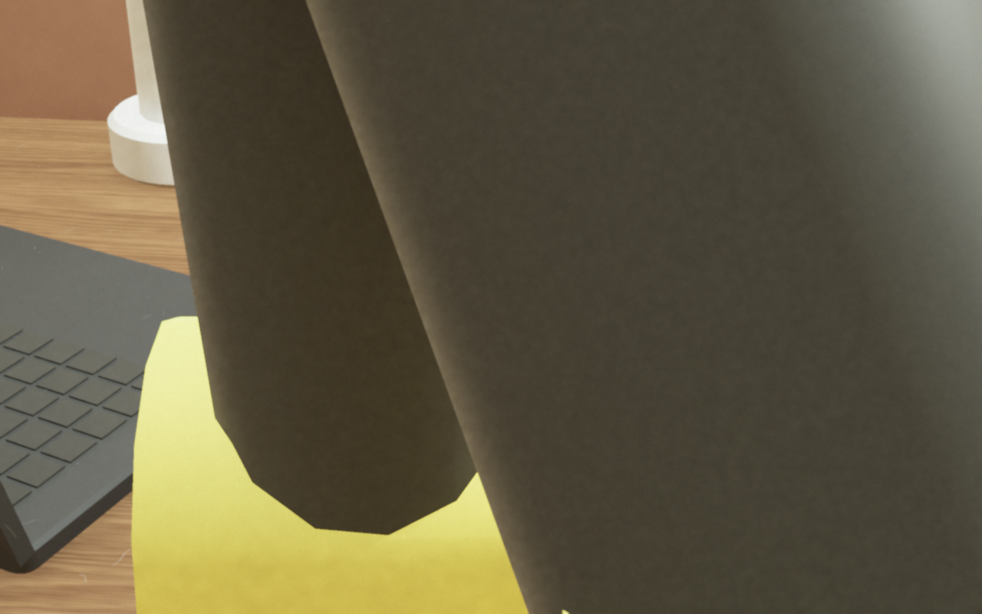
Guess how far the point at [356, 159] is from the lens. (in centimetres) A rough figure will do.
23
Between the point at [356, 159] and the point at [918, 500], what's the distance in centimetres? A rough figure will do.
14
Between the point at [918, 500] and the point at [287, 61], which is further from where the shot was taken?
point at [287, 61]
